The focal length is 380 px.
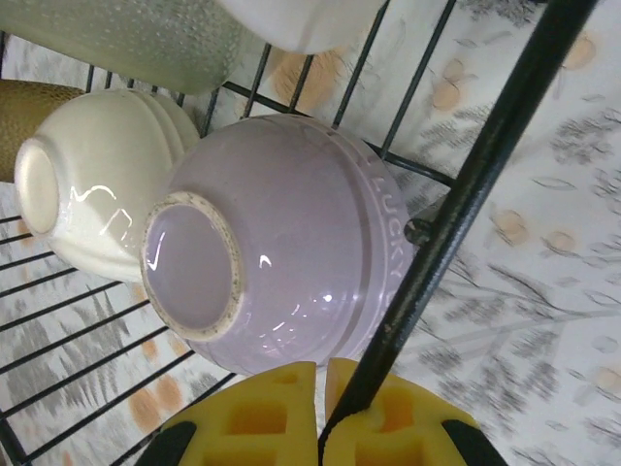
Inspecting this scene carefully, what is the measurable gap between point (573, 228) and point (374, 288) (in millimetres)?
84

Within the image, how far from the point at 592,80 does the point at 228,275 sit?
0.483 feet

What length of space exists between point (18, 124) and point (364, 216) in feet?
0.76

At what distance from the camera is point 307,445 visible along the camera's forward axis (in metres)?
0.06

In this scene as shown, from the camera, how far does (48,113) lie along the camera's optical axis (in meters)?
0.23

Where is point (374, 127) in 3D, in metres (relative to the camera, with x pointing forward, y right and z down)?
(0.183, 0.029, -0.051)

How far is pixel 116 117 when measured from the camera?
182 mm

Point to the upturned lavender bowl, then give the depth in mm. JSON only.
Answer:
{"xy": [291, 263], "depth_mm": 117}

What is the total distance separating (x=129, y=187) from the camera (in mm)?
180

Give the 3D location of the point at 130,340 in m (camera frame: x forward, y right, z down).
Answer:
(0.311, -0.151, 0.089)

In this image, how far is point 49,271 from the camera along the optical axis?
37.7cm

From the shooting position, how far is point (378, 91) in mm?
180

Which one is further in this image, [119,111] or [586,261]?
[119,111]

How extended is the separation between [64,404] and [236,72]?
1.253 feet

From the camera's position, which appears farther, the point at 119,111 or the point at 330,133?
the point at 119,111

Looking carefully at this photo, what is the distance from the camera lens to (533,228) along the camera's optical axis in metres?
0.15

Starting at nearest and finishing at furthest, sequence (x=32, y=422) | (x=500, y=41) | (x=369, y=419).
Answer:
(x=369, y=419), (x=500, y=41), (x=32, y=422)

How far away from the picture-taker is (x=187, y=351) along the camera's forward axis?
274 millimetres
